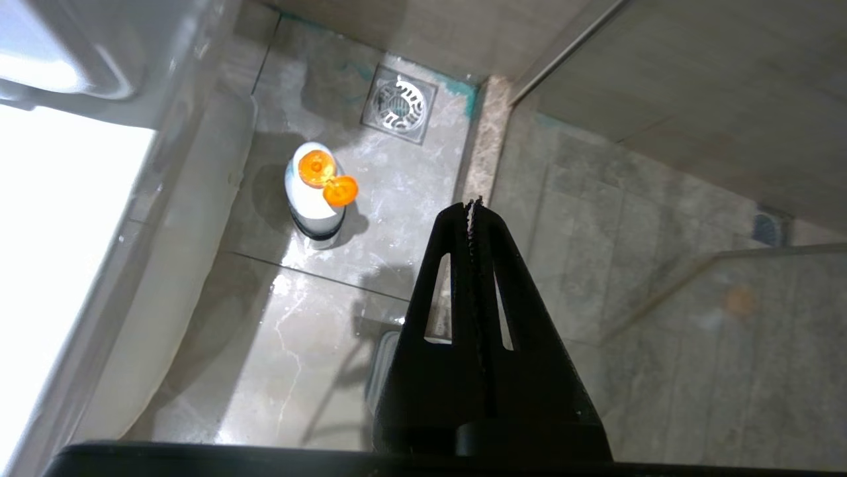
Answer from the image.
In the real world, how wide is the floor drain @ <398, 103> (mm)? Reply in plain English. In reality, the floor drain @ <398, 103> is 103 millimeters wide.
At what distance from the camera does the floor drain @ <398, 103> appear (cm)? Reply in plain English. From where the picture was taken, the floor drain @ <398, 103> is about 68.5 centimeters away.
